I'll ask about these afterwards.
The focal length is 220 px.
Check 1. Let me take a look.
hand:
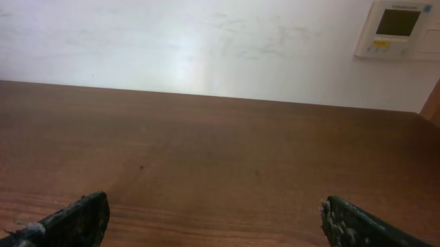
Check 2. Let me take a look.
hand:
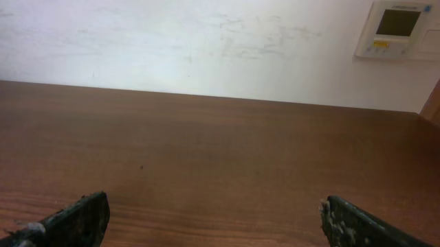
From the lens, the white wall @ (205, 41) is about 561 mm away.
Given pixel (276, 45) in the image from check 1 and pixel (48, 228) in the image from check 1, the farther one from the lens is pixel (276, 45) in the image from check 1.
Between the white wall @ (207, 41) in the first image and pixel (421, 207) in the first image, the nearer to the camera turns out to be pixel (421, 207) in the first image.
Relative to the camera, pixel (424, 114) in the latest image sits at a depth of 621 mm.
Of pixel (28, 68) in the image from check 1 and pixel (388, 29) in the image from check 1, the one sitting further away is pixel (28, 68) in the image from check 1.
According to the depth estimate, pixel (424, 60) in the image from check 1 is 563 mm from the camera.
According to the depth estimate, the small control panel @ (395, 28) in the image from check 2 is 513 mm from the camera.
